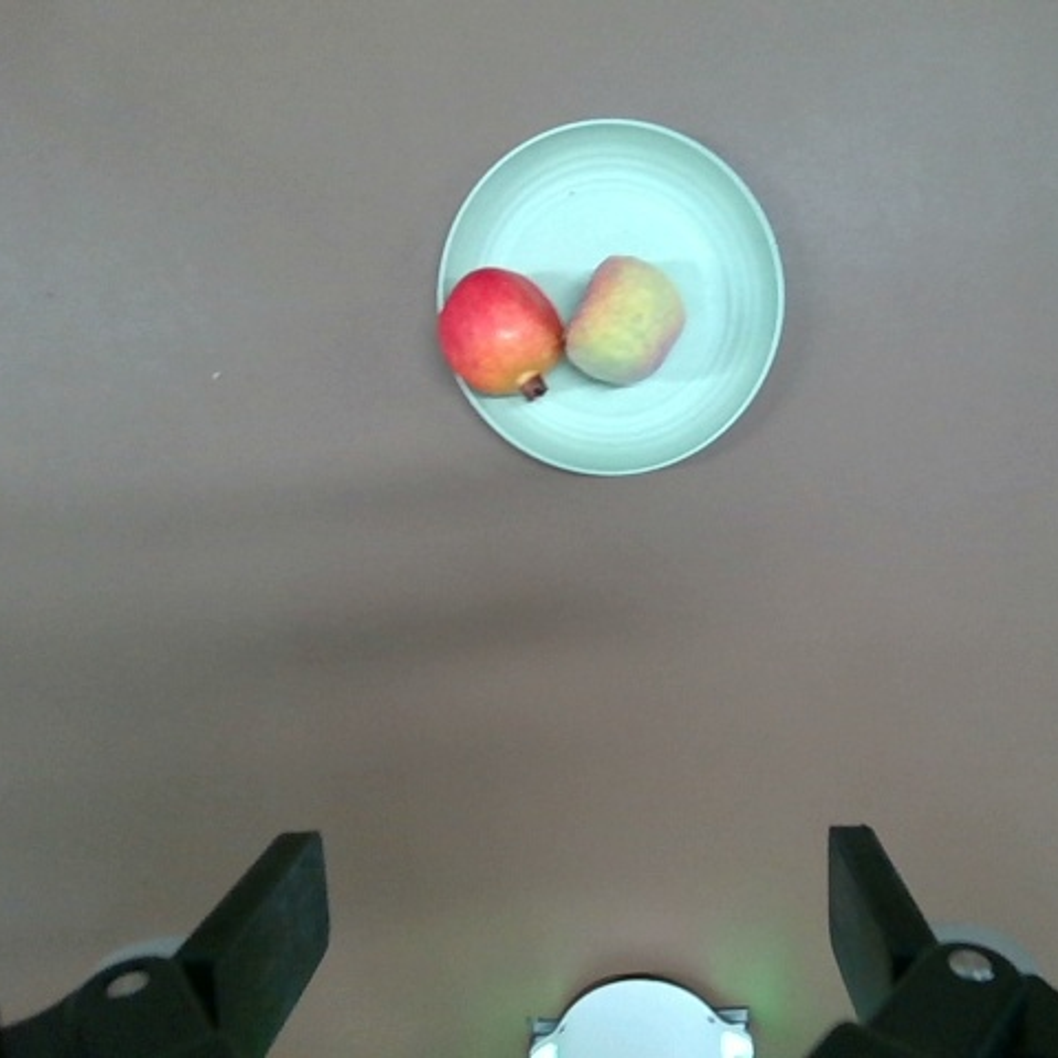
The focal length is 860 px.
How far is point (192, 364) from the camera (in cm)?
59.0
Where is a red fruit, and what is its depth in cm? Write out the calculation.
Pixel: (499, 325)
Opposite edges: (444, 308), (559, 359)
Span in pixels = sqrt((559 - 444)^2 + (359 - 308)^2) = 126 px
Physical span: about 7.5 cm
Distance = focal length * physical span / span in pixels = 860 * 7.5 / 126 = 51.2 cm
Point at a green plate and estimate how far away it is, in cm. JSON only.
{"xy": [587, 192], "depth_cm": 55.3}
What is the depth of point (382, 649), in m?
0.64
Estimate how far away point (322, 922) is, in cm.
14.7
